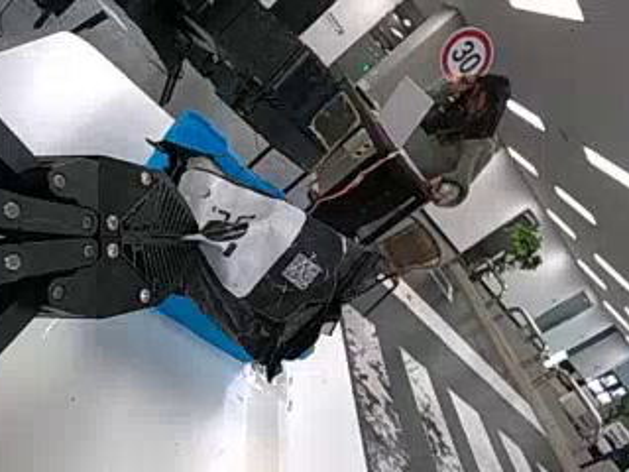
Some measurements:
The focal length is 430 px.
[request] From the camera, how far is the round traffic sign at (468, 54) (m)? Round it. Tell me briefly.
[reply] From the lens, the round traffic sign at (468, 54) is about 3.4 m away.
[request] Please report the distance between the lens and point (370, 439). [m] Round it. Tell me briefly.
[reply] Looking through the camera, point (370, 439) is about 2.1 m away.
[request] Point (175, 406) and point (132, 138): which of them is farther from the lens? Tell me briefly.
[reply] When point (175, 406) and point (132, 138) are compared by camera distance, the farther is point (132, 138).
[request] Please tell me whether point (401, 366) or point (207, 404) is farther from the camera. Tell me briefly.
[reply] Depth comparison of point (401, 366) and point (207, 404): the farther is point (401, 366).
[request] How far from point (199, 144) is the round traffic sign at (468, 54) (m)? Round it. Tell me briefly.
[reply] The distance of the round traffic sign at (468, 54) from point (199, 144) is about 3.4 m.
